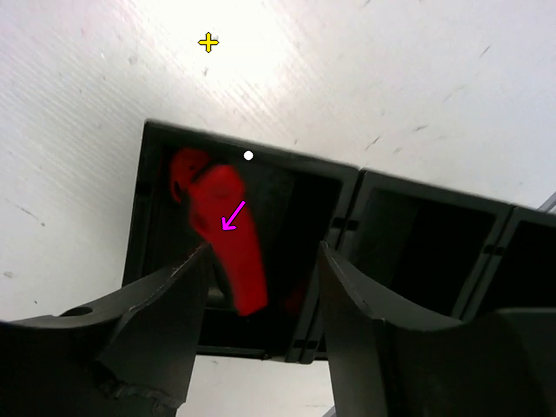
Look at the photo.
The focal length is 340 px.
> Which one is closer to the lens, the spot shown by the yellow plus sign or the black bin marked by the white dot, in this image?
black bin marked by the white dot
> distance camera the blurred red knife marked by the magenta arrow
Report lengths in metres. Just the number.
0.200
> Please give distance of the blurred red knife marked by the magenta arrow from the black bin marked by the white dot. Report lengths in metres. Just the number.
0.046
